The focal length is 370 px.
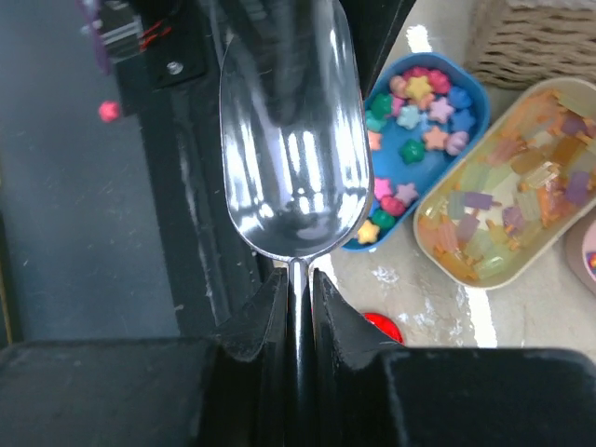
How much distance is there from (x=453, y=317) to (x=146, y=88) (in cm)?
42.2

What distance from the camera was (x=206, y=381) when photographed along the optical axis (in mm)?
36

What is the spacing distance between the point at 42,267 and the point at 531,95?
0.58 meters

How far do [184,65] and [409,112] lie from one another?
0.840 ft

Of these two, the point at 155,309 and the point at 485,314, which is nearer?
the point at 485,314

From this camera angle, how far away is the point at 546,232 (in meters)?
0.32

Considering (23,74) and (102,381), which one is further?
(23,74)

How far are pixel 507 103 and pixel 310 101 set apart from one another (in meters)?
0.29

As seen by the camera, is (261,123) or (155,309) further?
(155,309)

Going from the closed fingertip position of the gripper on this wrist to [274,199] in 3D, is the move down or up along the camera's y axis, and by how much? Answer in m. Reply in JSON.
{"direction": "up", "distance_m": 0.029}

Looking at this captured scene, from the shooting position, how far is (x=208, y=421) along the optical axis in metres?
0.04

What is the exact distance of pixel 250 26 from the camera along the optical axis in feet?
0.43

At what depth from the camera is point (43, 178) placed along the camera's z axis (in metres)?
0.47

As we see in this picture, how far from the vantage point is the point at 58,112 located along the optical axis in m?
0.46

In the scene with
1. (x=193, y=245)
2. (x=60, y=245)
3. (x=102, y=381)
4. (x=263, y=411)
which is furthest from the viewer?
(x=60, y=245)

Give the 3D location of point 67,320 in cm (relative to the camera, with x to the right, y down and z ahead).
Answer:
(-30.2, 11.6, 46.1)

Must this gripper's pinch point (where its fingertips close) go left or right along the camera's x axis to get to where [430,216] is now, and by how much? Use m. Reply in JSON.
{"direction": "right", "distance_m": 0.120}

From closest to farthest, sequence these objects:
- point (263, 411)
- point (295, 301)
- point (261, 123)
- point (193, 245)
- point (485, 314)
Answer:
1. point (263, 411)
2. point (295, 301)
3. point (261, 123)
4. point (485, 314)
5. point (193, 245)

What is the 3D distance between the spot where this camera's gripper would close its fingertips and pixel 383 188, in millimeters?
225

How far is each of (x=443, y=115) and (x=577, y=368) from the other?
1.127 feet

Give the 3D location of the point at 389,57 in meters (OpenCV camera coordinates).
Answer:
(0.085, -0.173, 0.366)

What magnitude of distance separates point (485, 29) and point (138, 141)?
372 mm

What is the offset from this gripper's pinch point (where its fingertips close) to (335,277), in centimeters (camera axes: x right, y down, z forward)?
(3.3, 3.2, 23.7)

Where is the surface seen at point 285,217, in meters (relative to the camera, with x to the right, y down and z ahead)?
(-0.007, -0.004, 0.136)

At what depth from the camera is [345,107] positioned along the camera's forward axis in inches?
5.24

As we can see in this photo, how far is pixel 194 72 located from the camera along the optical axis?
41.0 centimetres

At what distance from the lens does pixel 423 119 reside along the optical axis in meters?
0.35
